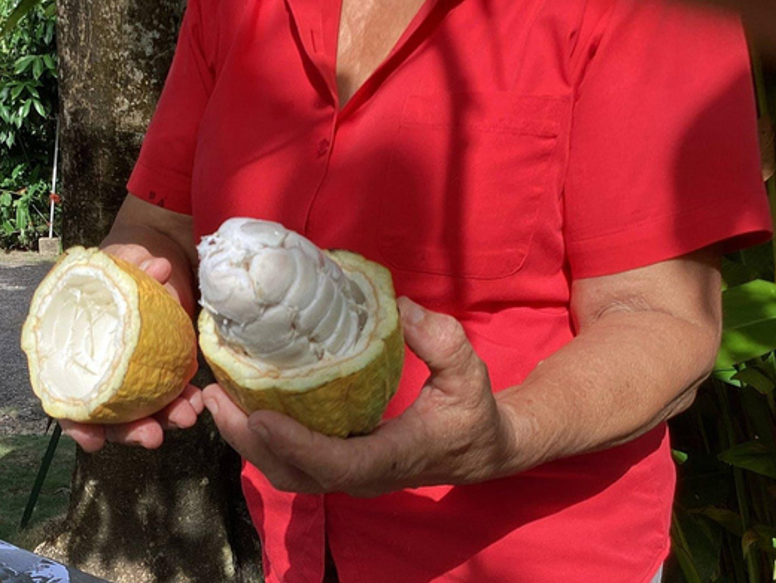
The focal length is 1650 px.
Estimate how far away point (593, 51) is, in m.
1.081
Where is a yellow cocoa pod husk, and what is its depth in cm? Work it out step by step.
Pixel: (106, 340)
Opposite edges: (43, 279), (167, 403)
Apparent size = √((167 - 43)² + (403 - 279)²) = 175 px
Physical size ≈ 12.4 cm
Distance from the camera = focal length × physical size / apparent size = 1650 × 12.4 / 175 = 116.9 cm
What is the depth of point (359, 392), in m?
1.043
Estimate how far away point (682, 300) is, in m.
1.077
